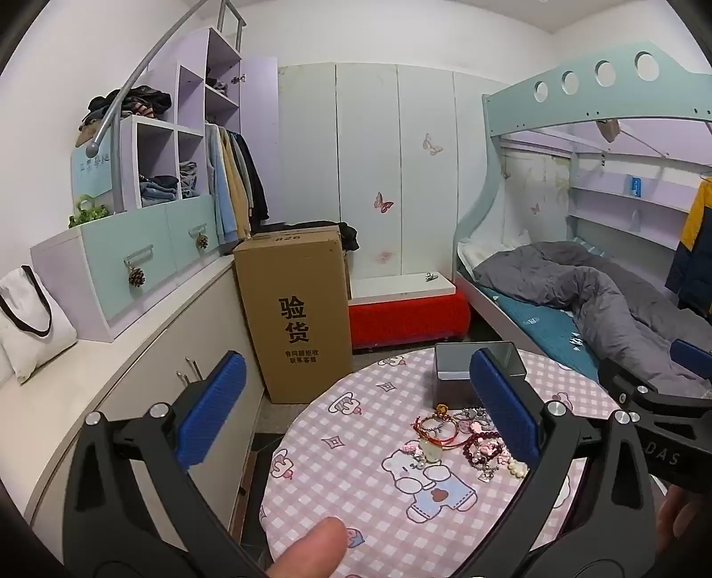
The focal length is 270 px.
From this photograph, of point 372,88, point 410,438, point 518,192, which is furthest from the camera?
point 518,192

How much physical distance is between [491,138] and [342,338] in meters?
1.63

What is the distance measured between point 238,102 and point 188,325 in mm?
1382

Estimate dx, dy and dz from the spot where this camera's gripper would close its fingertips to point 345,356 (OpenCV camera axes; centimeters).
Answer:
(-5.7, 34.8, 110.5)

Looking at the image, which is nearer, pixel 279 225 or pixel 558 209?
pixel 279 225

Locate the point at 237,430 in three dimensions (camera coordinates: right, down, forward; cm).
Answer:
(-48.1, 62.1, 88.8)

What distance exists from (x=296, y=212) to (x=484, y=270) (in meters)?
1.22

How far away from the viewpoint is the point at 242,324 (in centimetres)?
111.7

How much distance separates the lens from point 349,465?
11.76 inches

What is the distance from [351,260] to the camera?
5.984 feet

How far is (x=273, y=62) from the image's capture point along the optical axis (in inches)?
50.12

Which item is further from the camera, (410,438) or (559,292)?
(559,292)

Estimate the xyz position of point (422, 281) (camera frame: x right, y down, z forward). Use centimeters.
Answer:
(41.6, 4.5, 175.0)

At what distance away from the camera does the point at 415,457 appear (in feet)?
0.99

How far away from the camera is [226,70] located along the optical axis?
1.23 metres

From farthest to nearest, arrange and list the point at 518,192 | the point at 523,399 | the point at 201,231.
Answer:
the point at 518,192 > the point at 201,231 > the point at 523,399

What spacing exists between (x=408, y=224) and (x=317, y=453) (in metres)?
1.61

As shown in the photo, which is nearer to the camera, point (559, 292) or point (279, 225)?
point (559, 292)

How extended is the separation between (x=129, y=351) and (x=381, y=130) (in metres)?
1.69

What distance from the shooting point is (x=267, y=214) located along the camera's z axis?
1.57 meters

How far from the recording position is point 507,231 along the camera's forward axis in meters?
1.83

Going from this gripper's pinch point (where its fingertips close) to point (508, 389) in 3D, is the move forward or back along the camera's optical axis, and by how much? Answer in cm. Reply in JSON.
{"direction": "back", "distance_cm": 5.3}

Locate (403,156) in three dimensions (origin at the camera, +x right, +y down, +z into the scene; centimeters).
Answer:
(29.0, -75.3, 162.6)

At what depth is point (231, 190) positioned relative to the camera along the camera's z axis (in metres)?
1.13

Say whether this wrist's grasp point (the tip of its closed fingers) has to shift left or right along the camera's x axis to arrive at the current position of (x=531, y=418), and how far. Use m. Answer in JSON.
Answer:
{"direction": "right", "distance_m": 0.051}

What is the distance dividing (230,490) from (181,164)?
4.170ft

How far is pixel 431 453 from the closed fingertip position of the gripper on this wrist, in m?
0.28
